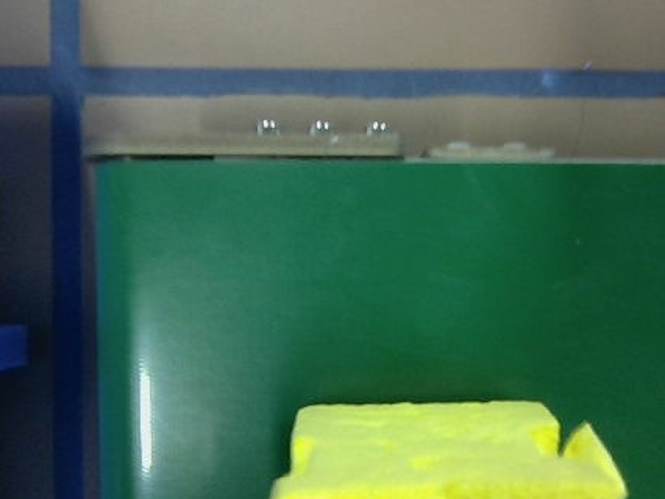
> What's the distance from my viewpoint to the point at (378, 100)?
25.2 cm
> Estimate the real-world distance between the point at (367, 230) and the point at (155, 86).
11.2 cm
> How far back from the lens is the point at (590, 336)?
18.2 cm
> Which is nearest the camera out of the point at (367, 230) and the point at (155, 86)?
the point at (367, 230)
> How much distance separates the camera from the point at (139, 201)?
18.6 cm
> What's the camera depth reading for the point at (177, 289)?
18.6 cm
